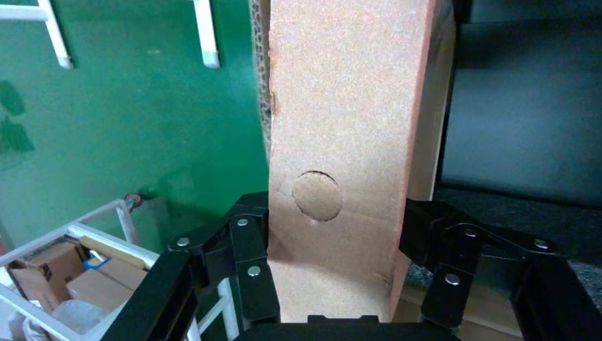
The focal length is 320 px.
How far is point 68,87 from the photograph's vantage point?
1.740 m

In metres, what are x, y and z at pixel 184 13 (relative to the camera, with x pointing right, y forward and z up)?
(-0.435, 1.171, 0.585)

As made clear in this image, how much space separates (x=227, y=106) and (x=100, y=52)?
752 mm

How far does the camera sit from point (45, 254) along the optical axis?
1.362 meters

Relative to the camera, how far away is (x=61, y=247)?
55.21 inches

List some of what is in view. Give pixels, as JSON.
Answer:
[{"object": "small box", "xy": [347, 141]}]

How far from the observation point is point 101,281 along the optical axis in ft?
3.911

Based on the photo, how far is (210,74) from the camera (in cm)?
124.3

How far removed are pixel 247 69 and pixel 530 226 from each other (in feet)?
3.407

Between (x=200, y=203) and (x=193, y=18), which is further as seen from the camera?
(x=200, y=203)

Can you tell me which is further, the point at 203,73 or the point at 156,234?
the point at 156,234

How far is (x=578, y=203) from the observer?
0.330 meters

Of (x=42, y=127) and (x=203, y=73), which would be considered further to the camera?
(x=42, y=127)

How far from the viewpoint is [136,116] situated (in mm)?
1577

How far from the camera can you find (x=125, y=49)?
55.10 inches

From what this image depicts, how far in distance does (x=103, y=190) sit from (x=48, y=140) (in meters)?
0.528

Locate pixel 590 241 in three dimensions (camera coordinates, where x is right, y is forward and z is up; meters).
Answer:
(0.252, 0.272, -0.062)

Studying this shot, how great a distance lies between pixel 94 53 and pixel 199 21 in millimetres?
732
